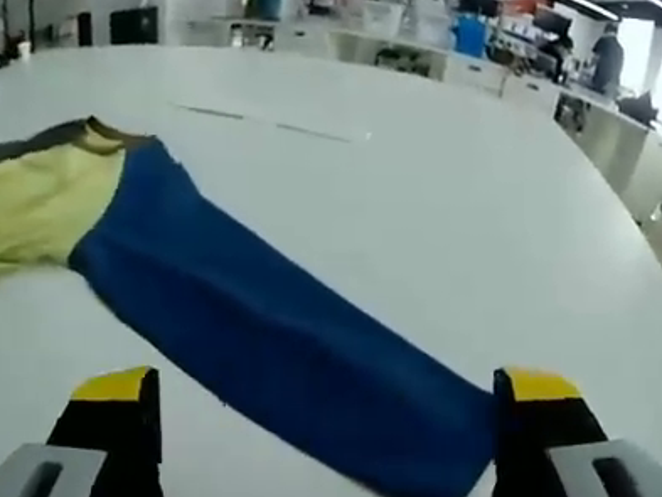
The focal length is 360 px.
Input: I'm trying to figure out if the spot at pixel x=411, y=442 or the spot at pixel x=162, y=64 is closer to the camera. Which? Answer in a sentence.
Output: The spot at pixel x=411, y=442 is in front.
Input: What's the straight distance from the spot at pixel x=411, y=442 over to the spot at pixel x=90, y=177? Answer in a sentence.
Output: I get 36.4 cm.
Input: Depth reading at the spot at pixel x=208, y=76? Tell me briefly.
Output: Roughly 68.0 cm.
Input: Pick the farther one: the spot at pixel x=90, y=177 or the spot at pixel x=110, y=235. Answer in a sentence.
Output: It's the spot at pixel x=90, y=177.
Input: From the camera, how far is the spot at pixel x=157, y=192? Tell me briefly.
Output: Roughly 30.1 cm from the viewpoint.
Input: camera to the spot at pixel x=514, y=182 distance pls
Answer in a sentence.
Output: The depth is 42.4 cm.
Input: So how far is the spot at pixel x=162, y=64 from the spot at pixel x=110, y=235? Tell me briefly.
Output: approx 74.2 cm
